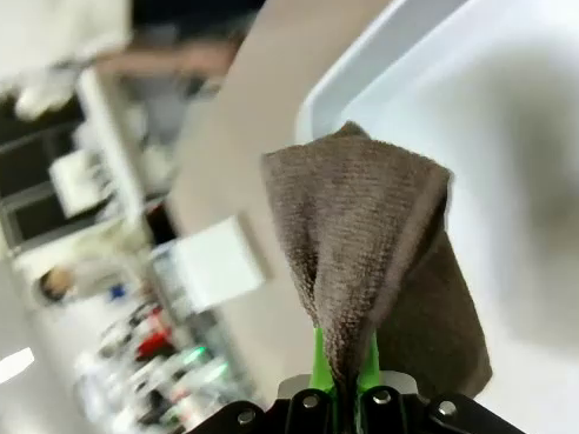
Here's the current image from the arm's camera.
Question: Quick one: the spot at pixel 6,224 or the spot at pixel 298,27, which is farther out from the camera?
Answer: spot at pixel 6,224

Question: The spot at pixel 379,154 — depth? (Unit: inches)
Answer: 5.0

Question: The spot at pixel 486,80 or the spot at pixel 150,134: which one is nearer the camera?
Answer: spot at pixel 486,80

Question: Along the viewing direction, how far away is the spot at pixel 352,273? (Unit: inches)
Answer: 4.6

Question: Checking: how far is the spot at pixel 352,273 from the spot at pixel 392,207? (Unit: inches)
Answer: 0.9

